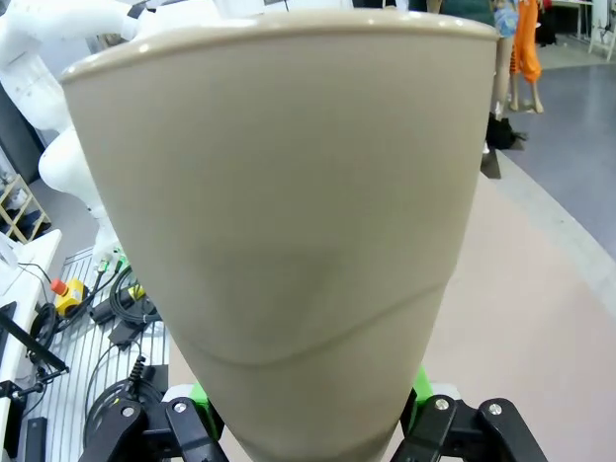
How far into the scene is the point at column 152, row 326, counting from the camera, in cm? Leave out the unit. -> 70.0
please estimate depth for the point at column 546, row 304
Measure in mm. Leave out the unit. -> 392
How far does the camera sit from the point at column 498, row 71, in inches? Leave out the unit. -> 71.8
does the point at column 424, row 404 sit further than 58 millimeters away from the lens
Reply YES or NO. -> YES
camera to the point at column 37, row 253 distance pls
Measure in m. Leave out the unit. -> 0.949
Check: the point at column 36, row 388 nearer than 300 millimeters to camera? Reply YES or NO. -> NO
